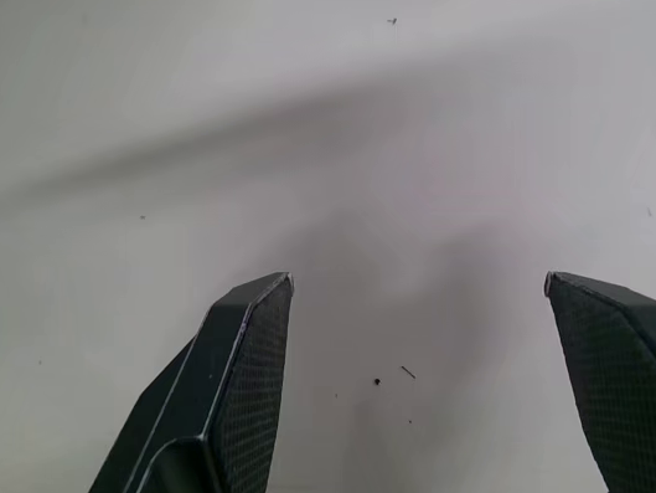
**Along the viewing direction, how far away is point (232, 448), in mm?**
64 millimeters

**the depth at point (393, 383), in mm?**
125 millimeters

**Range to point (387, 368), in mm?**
127 millimeters

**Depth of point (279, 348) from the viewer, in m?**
0.09 meters

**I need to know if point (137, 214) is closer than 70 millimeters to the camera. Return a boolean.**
false

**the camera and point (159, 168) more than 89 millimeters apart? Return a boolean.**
true

